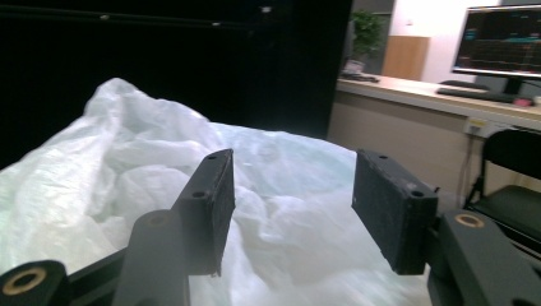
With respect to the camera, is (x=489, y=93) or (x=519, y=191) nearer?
(x=519, y=191)

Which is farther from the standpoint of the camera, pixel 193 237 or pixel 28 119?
pixel 28 119

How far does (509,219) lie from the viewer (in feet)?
3.31

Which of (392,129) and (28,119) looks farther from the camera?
(392,129)

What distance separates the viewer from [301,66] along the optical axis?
5.274 ft

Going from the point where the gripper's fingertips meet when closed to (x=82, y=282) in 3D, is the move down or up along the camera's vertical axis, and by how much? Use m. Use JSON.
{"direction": "down", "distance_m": 0.021}

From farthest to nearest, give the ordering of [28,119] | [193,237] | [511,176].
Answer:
[511,176] > [28,119] > [193,237]

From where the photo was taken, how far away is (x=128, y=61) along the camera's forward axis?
1.18 metres

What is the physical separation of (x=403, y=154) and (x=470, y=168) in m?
0.34

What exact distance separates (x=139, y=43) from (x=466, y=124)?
5.254 ft

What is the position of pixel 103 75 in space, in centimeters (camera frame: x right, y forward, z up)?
(-67.6, 112.1, 31.3)

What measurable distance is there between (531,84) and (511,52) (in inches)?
9.80

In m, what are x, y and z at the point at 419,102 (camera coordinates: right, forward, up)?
(0.822, 1.522, 0.276)

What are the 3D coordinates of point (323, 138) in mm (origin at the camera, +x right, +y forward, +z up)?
(326, 1696, 87)

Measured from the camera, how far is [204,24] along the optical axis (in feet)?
4.63

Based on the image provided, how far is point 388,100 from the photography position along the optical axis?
1649mm

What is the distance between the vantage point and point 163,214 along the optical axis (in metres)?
0.07

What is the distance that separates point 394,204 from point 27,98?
50.06 inches

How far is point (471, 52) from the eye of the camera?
150.3 centimetres

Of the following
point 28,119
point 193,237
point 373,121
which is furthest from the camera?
point 373,121

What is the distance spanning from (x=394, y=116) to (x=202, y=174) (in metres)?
1.76

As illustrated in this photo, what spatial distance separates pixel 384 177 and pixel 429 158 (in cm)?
172.0

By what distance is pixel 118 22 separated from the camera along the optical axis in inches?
44.03

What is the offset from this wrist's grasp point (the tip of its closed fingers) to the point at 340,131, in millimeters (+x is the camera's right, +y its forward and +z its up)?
(488, 1858, 153)

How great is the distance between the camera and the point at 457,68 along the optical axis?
5.096 feet

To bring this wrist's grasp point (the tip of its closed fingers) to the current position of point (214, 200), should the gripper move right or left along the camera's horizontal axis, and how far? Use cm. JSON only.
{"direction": "left", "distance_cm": 2.4}

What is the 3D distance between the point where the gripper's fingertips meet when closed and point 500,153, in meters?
1.20
